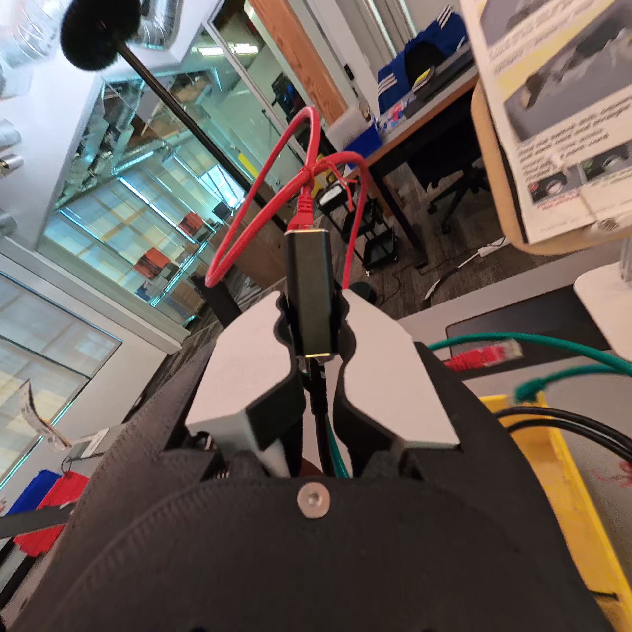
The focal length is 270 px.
Q1. the depth at the small black switch seen at (309,290) (cm)? Roughly is fine.
A1. 12 centimeters

Q2. the depth at the surface at (459,447) (cm)? Roughly is fine.
A2. 6 centimeters

Q3. the depth at the surface at (299,250) (cm)? Roughly is fine.
A3. 11 centimeters

Q4. the depth at the surface at (53,275) (cm)? Roughly is fine.
A4. 388 centimeters

Q5. the depth at the surface at (61,34) (cm)? Roughly is fine.
A5. 102 centimeters

Q6. the depth at the surface at (485,287) (cm)? Roughly is fine.
A6. 51 centimeters

